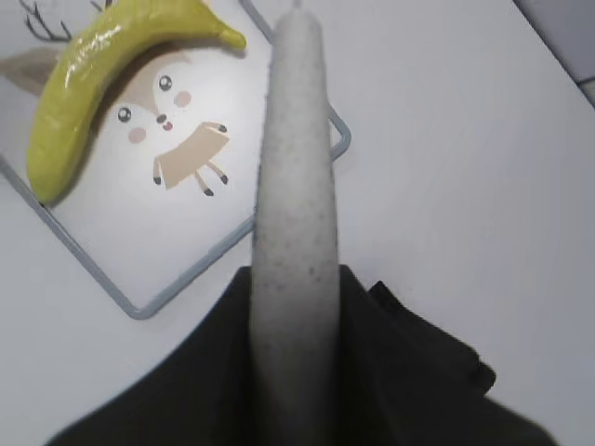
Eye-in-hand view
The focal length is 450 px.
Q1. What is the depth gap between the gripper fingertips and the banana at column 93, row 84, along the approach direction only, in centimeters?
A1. Estimated 22.1 cm.

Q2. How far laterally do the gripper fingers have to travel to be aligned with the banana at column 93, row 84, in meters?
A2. For the banana at column 93, row 84: 0.132 m left.

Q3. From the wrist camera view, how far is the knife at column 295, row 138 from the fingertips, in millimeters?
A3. Roughly 47 mm.

